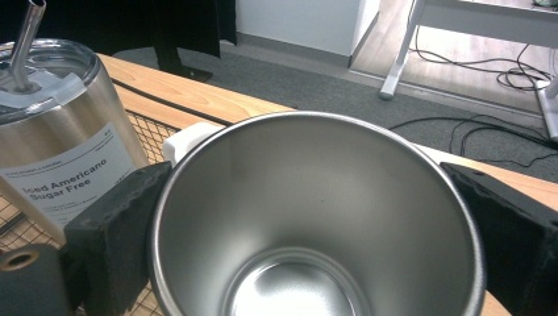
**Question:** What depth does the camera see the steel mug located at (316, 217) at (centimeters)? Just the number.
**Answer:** 11.1

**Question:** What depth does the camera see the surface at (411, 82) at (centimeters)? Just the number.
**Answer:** 163.6

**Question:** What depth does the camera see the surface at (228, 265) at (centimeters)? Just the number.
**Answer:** 10.4

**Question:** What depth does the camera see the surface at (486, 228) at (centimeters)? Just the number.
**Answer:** 7.3

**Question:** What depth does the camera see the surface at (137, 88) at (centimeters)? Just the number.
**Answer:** 43.7

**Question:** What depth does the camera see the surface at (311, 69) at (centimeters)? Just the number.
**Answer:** 172.5

